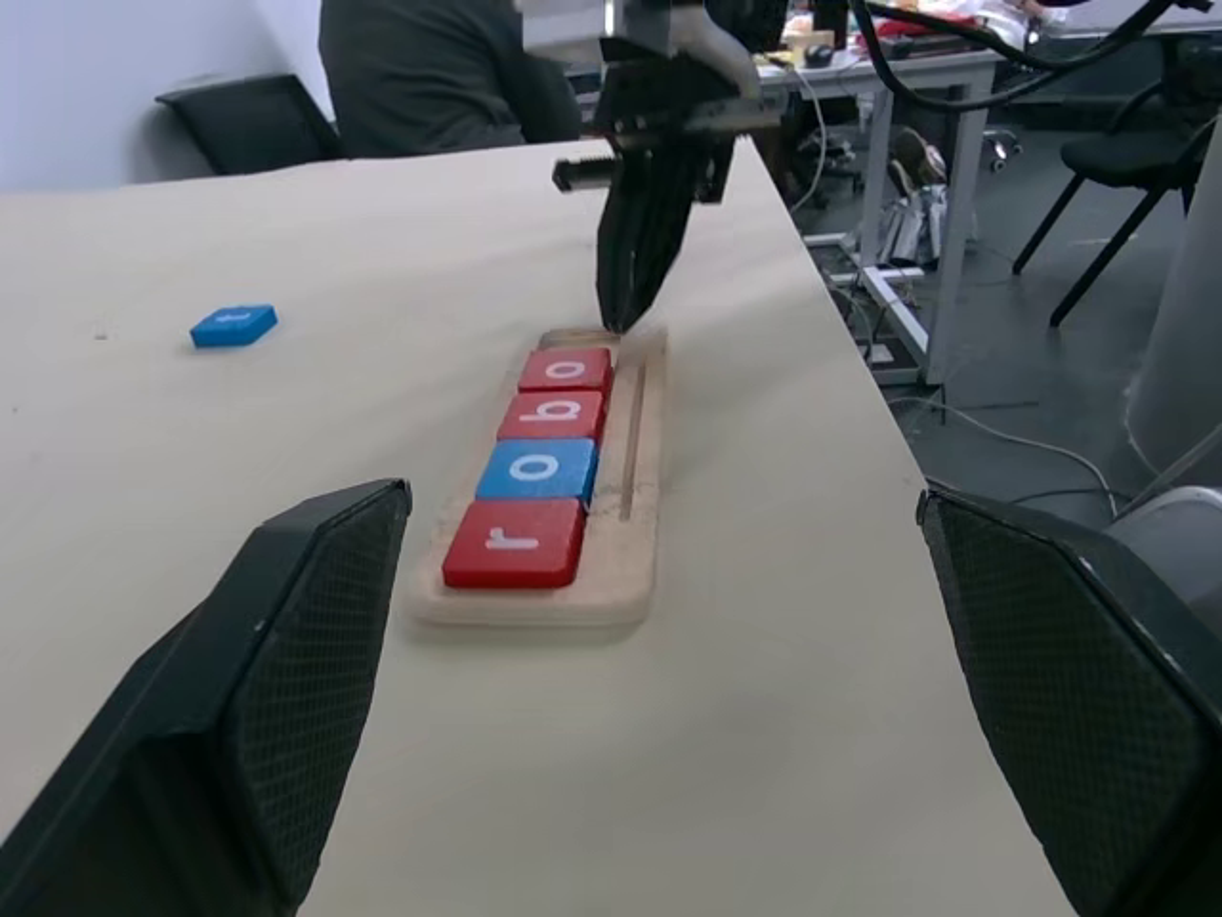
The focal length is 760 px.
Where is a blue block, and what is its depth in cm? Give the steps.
Location: (527, 469)
Endpoints: (486, 468), (595, 472)
Apparent span = √((595 - 486)² + (472 - 468)²) = 109 px
Actual span ≈ 3.4 cm
Depth = focal length × actual span / apparent span = 760 × 3.4 / 109 = 23.7 cm
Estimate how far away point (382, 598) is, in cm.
9.5
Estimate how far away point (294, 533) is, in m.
0.075
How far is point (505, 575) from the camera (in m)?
0.193
